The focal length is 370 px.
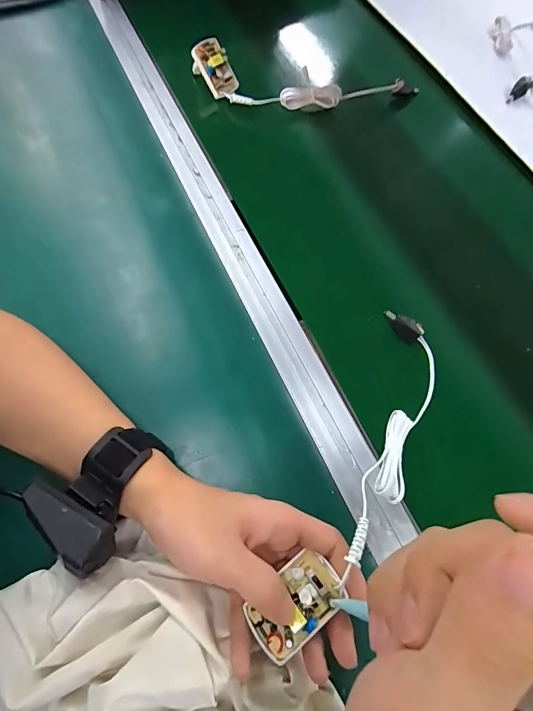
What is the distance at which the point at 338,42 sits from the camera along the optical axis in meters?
0.785

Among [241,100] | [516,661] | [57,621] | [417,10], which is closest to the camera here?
[516,661]

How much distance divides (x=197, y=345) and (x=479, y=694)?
30.8cm

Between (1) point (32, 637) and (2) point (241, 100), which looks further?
(2) point (241, 100)

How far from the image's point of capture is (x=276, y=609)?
0.208m

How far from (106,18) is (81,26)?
0.160 feet

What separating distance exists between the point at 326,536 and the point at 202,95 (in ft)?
1.901

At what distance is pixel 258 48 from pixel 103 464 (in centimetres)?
83.2

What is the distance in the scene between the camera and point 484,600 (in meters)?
0.089

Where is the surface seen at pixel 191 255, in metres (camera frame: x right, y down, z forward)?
(-0.078, -0.103, 0.382)

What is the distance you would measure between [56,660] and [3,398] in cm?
16.8

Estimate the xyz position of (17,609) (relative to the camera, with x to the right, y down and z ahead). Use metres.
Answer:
(-0.161, 0.164, 0.240)

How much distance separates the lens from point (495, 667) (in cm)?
8.5

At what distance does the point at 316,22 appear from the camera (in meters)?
0.736

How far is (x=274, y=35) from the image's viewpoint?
72.2 cm

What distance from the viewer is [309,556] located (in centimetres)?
24.4

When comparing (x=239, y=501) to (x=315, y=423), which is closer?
(x=239, y=501)

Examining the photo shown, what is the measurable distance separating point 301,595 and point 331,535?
0.040 metres

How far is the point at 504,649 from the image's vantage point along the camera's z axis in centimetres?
8.4

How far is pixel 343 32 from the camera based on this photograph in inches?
29.94

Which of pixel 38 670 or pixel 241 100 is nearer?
pixel 38 670

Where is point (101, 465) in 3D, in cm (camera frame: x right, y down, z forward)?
(-11.0, 7.3, 24.6)

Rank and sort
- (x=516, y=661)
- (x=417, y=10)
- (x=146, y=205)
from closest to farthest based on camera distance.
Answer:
(x=516, y=661) → (x=146, y=205) → (x=417, y=10)
